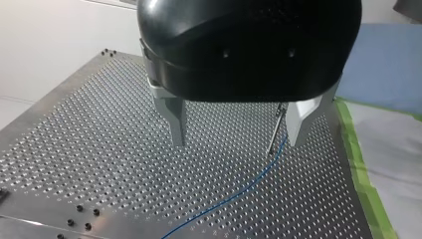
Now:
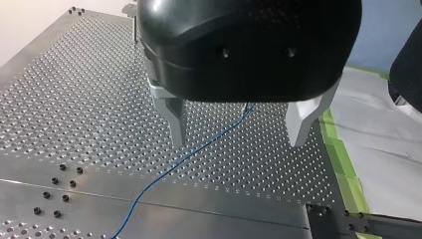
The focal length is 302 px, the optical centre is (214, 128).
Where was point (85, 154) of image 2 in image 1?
[103, 195]
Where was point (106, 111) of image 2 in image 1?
[129, 150]
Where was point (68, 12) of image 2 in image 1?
[100, 53]
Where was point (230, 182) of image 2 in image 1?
[252, 232]
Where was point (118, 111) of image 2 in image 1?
[141, 150]
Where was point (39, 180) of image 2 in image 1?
[54, 221]
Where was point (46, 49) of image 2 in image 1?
[76, 88]
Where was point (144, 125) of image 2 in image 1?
[165, 166]
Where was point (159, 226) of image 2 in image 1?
out of view
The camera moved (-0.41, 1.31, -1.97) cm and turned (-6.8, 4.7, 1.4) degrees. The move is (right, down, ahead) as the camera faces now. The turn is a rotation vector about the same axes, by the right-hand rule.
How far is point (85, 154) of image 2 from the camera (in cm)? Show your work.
In image 1: (103, 195)
Lens distortion: small
With the camera's turn undone = (103, 195) rotated by (6.8, -4.7, -1.4) degrees = (78, 163)
Shift in y = 163 - 154 = 9 px, too small to triangulate
Depth ≈ 56.7 cm
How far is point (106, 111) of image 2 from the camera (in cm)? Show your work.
In image 1: (129, 150)
Lens distortion: small
With the camera's turn undone = (129, 150) rotated by (6.8, -4.7, -1.4) degrees = (102, 117)
Shift in y = 117 - 111 = 6 px, too small to triangulate
Depth ≈ 66.9 cm
